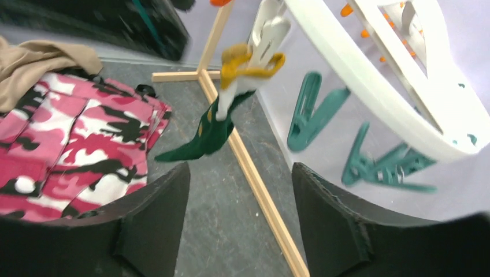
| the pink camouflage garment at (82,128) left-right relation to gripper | left |
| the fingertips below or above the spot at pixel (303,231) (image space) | above |
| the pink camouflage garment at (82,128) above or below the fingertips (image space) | above |
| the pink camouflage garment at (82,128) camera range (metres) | 0.472 |
